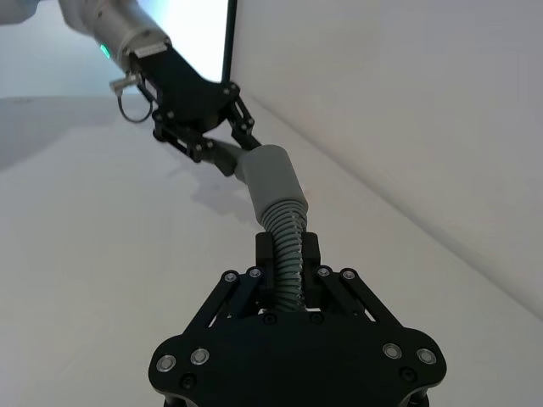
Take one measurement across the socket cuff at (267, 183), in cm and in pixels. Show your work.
Physical size ≈ 2.7 cm
Edge pixels: (248, 191), (294, 173)
Size in the image = √((294 − 248)² + (191 − 173)²) = 49 px
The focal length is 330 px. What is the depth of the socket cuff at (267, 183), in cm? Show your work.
Distance from the camera = focal length × physical size / size in the image = 330 × 2.7 / 49 = 18.2 cm
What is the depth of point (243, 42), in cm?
75.4
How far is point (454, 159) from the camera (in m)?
0.406
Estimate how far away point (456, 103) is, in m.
0.388
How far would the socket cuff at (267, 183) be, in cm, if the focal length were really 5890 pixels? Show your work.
Distance from the camera = focal length × physical size / size in the image = 5890 × 2.7 / 49 = 324.6 cm
